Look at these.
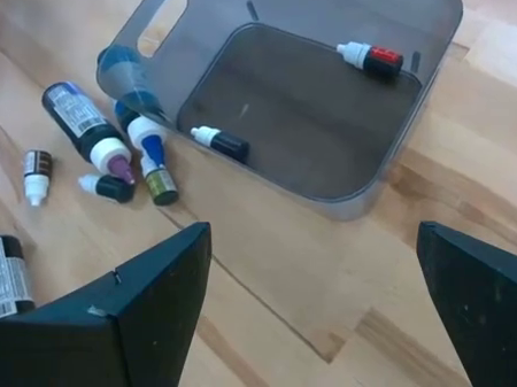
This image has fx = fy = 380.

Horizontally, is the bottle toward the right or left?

left

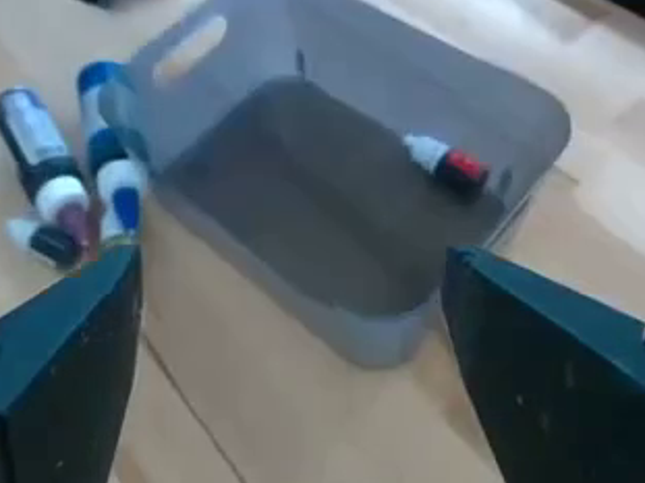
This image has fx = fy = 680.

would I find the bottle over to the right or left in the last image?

left

